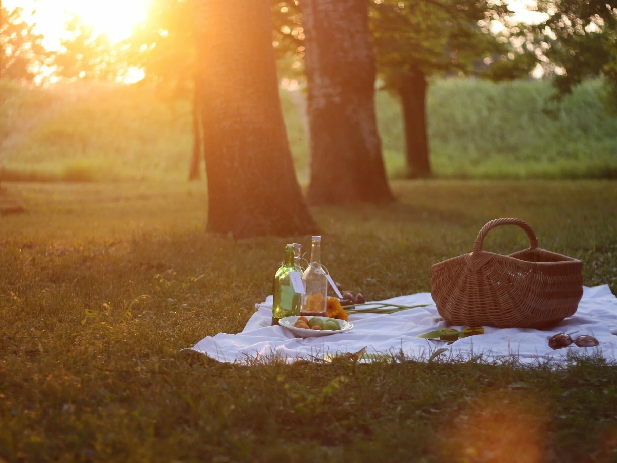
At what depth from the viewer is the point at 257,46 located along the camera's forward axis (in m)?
8.44

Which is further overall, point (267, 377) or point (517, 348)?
point (517, 348)

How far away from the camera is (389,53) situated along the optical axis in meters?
16.4

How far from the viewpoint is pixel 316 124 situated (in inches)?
501

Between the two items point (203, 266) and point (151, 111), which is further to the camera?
point (151, 111)

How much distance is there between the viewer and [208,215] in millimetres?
8897

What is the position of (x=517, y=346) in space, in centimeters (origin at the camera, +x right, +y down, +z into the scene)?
(139, 76, 451)

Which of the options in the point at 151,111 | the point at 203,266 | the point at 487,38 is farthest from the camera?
the point at 151,111

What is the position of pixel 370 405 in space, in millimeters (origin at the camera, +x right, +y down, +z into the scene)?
(302, 846, 3299)

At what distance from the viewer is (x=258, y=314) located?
5.26m

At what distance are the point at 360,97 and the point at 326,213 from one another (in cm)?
251

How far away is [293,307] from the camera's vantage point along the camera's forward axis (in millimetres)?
5113

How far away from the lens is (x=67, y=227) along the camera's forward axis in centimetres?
920

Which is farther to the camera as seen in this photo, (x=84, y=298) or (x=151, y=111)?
(x=151, y=111)

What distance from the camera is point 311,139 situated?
42.1ft

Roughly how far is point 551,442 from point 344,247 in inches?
216

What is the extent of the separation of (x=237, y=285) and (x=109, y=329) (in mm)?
1910

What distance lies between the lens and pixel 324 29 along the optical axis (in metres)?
12.4

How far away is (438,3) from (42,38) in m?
8.64

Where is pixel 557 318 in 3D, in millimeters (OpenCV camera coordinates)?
(1859, 650, 5060)

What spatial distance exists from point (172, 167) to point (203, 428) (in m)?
26.6

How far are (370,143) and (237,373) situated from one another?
953 centimetres

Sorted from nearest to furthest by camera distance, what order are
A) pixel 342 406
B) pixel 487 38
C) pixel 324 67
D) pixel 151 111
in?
pixel 342 406
pixel 324 67
pixel 487 38
pixel 151 111
